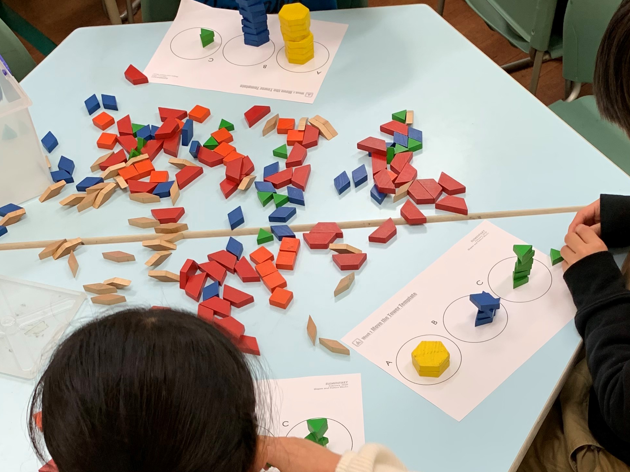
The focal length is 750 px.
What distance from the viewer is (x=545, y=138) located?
1370 millimetres

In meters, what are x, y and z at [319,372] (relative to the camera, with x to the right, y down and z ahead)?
(0.01, 0.20, 1.08)

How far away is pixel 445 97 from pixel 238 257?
1.77ft

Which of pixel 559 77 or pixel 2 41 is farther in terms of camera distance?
pixel 559 77

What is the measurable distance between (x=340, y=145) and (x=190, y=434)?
0.78 metres

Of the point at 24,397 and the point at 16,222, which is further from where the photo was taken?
the point at 16,222

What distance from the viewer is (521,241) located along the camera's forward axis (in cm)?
121

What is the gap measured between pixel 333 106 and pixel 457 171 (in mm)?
299

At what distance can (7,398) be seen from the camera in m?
1.12

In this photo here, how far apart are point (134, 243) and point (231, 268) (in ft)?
0.62

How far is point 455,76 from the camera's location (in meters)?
1.51

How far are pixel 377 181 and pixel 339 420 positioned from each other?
0.45 metres

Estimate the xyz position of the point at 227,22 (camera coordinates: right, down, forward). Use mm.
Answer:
(-195, -479, 1687)

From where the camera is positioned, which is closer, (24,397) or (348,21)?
(24,397)

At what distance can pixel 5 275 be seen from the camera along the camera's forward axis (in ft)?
4.22

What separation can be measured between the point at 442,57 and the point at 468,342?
71 centimetres

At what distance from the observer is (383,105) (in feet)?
4.82

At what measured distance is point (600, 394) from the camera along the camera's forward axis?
1046mm

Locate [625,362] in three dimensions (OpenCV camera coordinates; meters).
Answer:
(0.42, 0.17, 1.01)

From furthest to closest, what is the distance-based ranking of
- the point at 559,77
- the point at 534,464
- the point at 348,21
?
the point at 559,77
the point at 348,21
the point at 534,464

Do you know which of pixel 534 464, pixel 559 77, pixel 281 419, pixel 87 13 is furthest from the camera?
pixel 87 13

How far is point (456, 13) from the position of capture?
3.06 meters

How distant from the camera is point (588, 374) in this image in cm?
123
